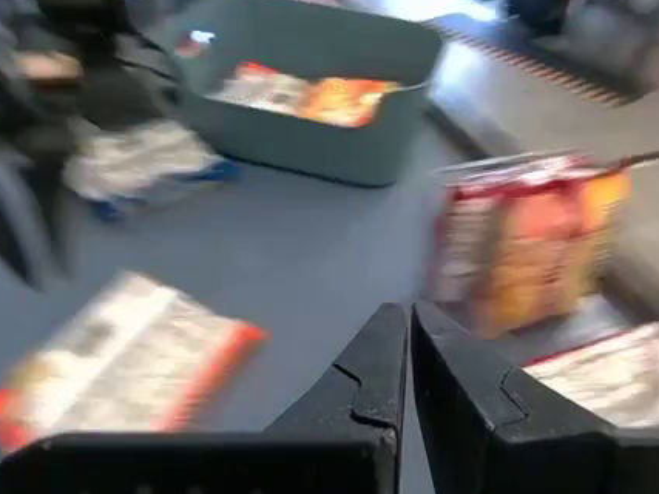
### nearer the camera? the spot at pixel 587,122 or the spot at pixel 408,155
spot at pixel 408,155

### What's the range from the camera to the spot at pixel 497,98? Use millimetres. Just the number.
2519

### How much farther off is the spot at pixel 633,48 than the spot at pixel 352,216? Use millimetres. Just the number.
2494

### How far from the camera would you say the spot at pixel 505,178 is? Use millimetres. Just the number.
342

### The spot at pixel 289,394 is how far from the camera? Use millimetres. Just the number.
341

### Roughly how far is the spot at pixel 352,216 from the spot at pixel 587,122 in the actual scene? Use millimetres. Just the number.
2353

